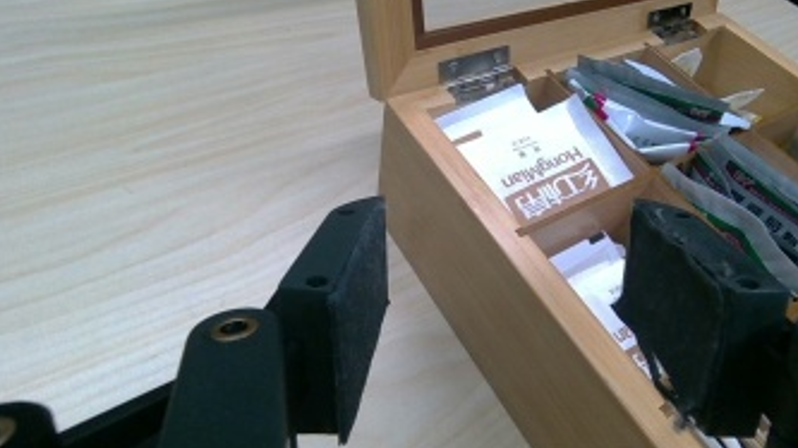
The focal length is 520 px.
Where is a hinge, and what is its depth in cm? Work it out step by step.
Pixel: (478, 75)
Opposite edges: (472, 54), (483, 98)
Size in pixels = √((483 − 472)² + (98 − 54)²) = 45 px
Physical size ≈ 2.0 cm
Distance = focal length × physical size ÷ size in pixels = 520 × 2.0 ÷ 45 = 23.1 cm
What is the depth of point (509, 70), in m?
0.238
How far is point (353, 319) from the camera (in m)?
0.079
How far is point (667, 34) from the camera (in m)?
0.285
